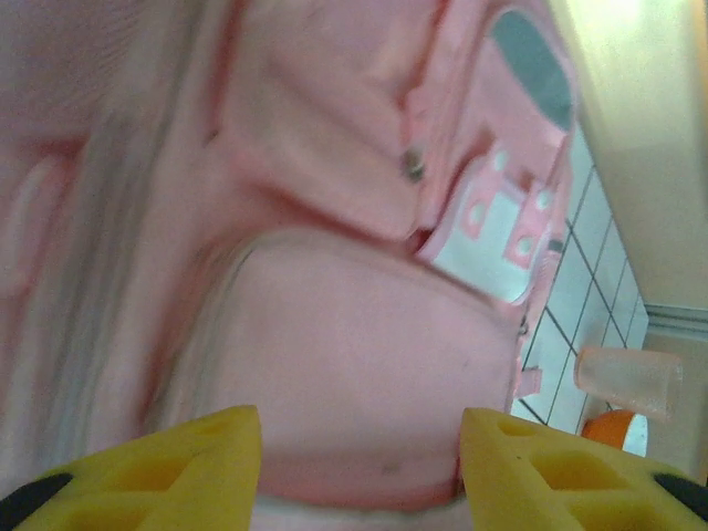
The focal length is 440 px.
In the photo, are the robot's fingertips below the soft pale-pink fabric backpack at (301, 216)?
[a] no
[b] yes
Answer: b
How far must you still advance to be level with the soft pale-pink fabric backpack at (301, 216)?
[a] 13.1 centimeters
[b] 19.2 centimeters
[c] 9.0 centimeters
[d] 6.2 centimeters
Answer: c
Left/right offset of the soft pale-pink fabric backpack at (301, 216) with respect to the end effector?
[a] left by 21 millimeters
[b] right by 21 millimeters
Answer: a
